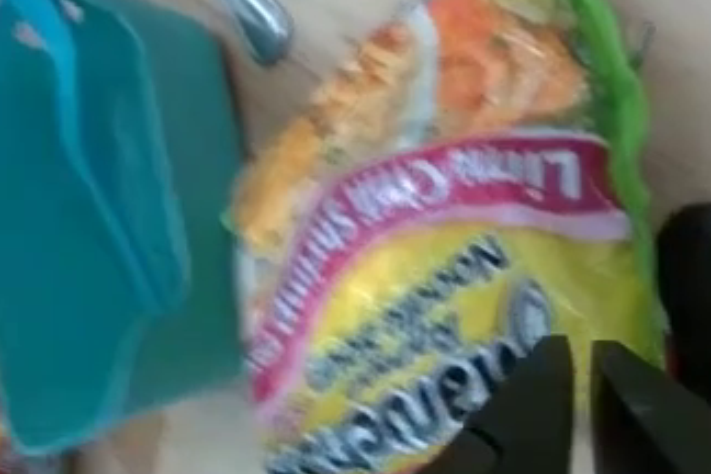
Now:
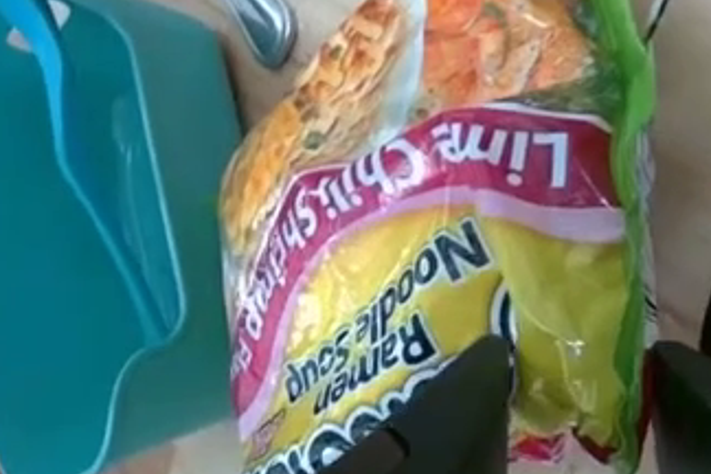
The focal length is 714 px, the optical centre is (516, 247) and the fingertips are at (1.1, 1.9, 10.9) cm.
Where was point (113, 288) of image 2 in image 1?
[113, 269]
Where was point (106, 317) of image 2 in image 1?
[106, 297]
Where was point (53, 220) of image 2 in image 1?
[61, 207]
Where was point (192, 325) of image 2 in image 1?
[192, 303]
